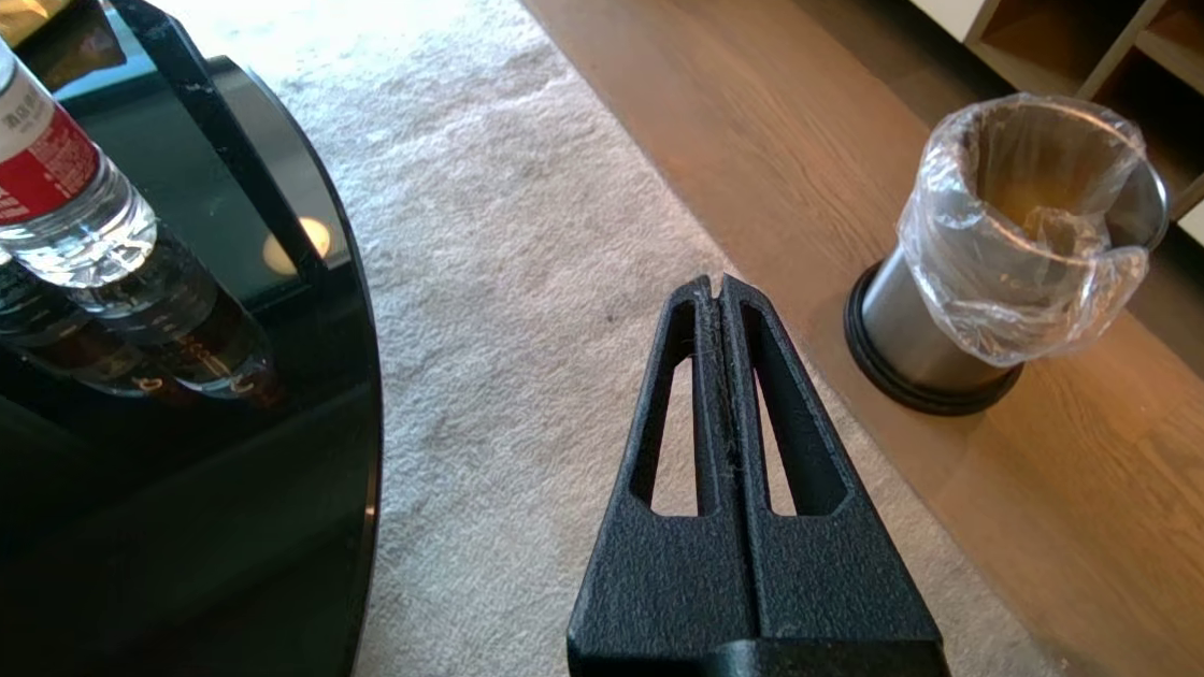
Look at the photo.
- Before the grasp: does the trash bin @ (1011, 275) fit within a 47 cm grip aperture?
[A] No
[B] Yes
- B
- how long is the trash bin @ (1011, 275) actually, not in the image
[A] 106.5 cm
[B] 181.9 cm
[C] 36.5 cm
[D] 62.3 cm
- C
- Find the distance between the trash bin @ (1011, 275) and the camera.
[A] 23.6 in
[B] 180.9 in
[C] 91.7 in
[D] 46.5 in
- A
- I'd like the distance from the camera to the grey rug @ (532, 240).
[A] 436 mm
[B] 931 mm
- B
